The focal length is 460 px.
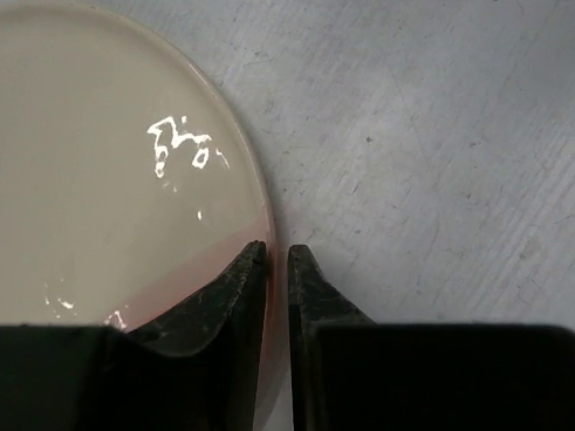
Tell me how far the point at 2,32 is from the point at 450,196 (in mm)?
195

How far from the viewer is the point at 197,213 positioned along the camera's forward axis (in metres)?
0.173

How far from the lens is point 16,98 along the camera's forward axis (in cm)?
19.0

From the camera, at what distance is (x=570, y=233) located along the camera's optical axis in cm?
14.8

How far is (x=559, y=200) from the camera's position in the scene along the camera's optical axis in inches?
5.86

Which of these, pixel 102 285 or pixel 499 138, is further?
pixel 102 285

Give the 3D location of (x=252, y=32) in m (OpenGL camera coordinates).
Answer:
(-0.013, 0.070, -0.174)

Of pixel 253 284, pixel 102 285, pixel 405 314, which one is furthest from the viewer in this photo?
pixel 102 285

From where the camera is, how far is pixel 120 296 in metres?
0.179

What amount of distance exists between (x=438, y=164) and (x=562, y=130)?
0.041m

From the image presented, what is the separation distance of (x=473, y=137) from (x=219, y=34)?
10.2 centimetres

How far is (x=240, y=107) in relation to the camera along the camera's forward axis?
0.173m

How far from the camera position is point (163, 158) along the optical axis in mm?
177

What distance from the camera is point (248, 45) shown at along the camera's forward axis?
0.174 m

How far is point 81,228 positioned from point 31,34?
0.086 meters

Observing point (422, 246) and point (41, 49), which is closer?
point (422, 246)

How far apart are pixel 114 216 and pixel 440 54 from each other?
0.445ft

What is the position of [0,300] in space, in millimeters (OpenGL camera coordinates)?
(-116, -34, -187)

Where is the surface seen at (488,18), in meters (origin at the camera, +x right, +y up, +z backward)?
(0.070, 0.069, -0.156)

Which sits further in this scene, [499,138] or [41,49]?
[41,49]

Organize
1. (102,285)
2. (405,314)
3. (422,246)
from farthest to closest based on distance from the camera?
(102,285) > (422,246) > (405,314)

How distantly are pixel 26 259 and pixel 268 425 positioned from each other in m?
0.116

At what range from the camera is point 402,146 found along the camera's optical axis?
160mm
